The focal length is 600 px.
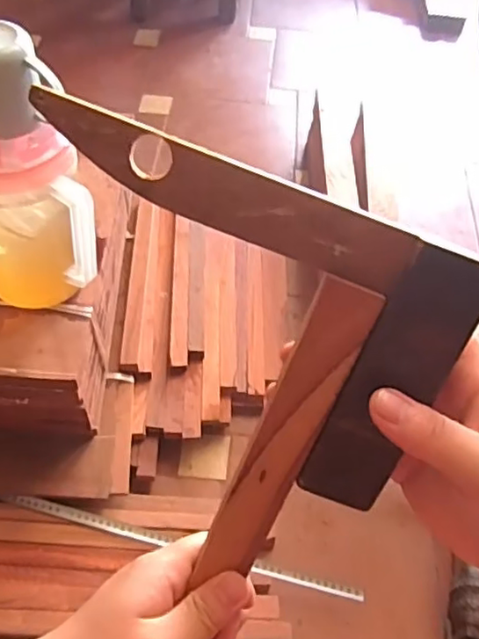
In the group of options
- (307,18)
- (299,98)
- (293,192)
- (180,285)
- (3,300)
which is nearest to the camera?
(293,192)

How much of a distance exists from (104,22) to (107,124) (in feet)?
5.533

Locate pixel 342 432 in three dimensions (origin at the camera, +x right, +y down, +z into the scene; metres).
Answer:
(0.049, 0.055, 0.292)

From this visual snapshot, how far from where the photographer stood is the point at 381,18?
1.905 metres

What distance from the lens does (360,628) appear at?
767 mm

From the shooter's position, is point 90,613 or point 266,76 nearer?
point 90,613

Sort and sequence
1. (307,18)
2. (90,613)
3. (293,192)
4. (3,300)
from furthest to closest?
(307,18)
(3,300)
(90,613)
(293,192)

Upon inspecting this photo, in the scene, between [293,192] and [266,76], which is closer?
[293,192]

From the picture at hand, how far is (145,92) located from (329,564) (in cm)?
118.3

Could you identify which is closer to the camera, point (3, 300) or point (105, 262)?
point (3, 300)

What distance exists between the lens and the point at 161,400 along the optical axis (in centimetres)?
89.9

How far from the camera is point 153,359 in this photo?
920 mm

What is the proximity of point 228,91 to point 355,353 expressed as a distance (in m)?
1.413

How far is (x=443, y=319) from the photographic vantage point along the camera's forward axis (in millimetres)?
263

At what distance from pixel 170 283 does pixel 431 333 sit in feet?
2.603

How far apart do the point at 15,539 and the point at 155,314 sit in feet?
1.310

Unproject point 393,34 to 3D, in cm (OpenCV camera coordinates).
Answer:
(44.4, -82.4, 183.4)

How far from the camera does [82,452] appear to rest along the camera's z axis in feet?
2.616

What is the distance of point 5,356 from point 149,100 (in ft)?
3.222

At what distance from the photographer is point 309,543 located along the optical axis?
0.831 metres

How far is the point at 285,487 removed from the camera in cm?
29.5

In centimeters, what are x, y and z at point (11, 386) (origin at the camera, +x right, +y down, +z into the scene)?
(-26.6, 7.8, 68.9)

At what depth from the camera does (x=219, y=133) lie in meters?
1.430
